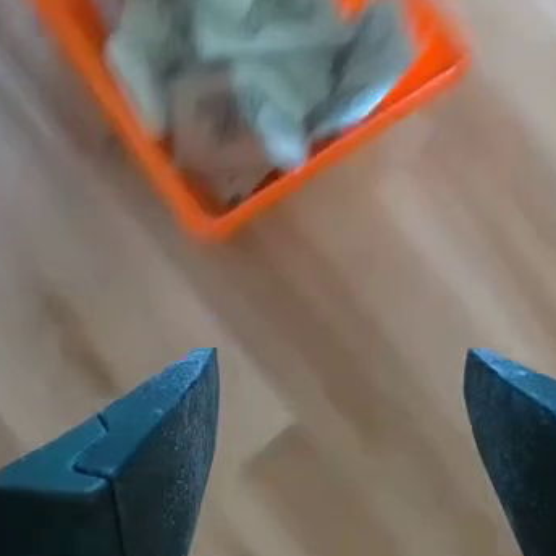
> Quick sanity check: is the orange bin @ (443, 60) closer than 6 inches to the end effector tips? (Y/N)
Y
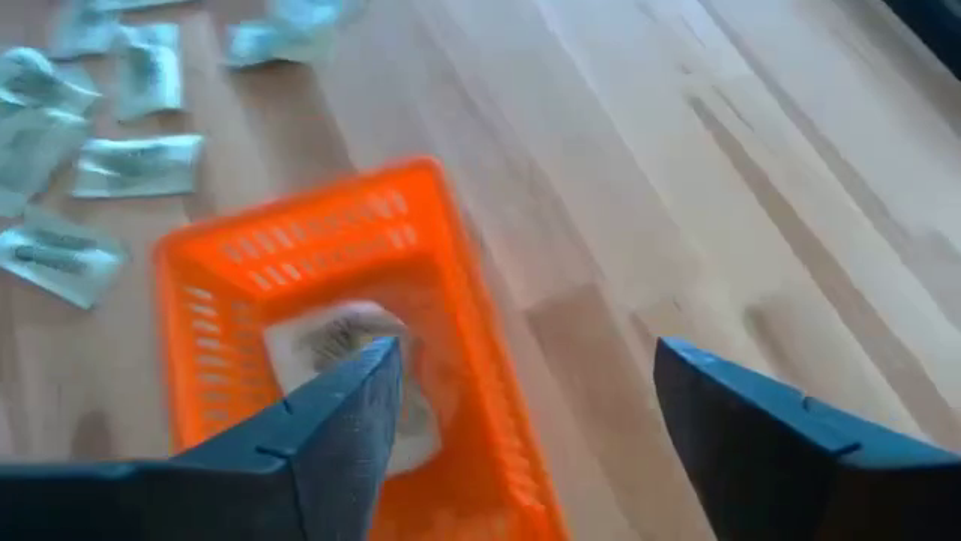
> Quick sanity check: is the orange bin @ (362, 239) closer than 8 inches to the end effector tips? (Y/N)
Y
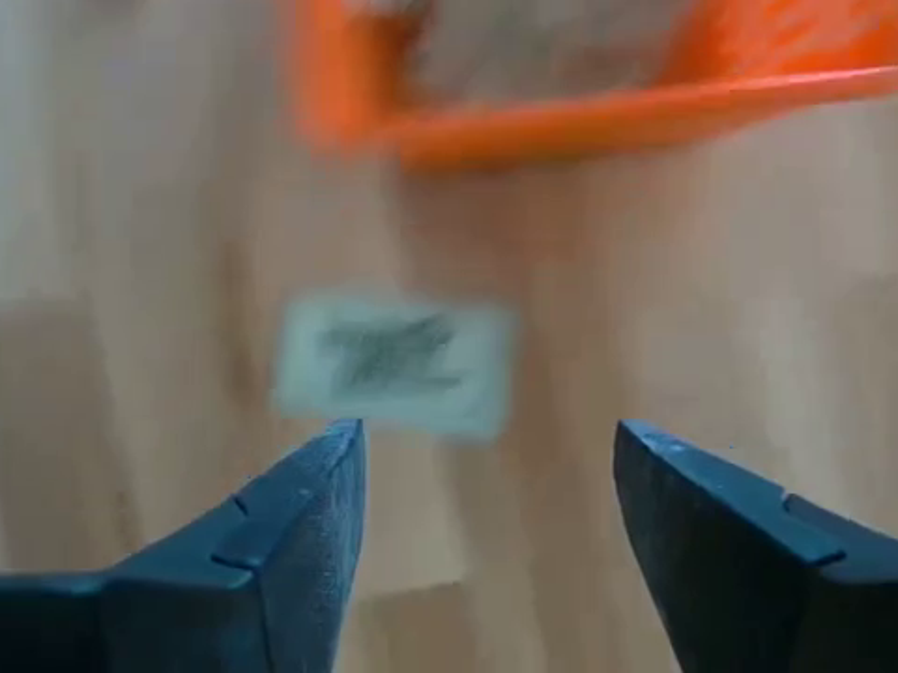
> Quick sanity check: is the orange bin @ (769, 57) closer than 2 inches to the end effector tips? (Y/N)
N
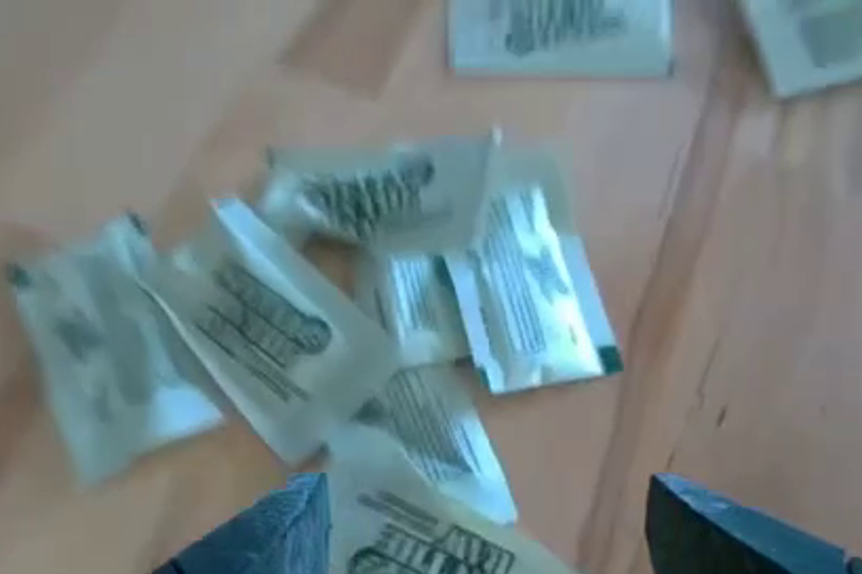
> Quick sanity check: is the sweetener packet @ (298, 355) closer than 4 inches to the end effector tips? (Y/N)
Y
